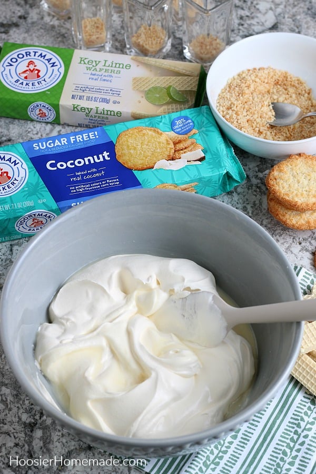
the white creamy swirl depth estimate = 70.4 cm.
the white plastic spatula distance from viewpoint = 71.6 cm.
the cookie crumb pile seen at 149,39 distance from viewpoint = 97.0 cm.
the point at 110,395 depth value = 68.1 cm.
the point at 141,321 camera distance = 72.6 cm.
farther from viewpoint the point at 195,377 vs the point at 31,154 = The point at 31,154.
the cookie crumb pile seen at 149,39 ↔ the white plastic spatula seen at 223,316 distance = 39.4 cm.
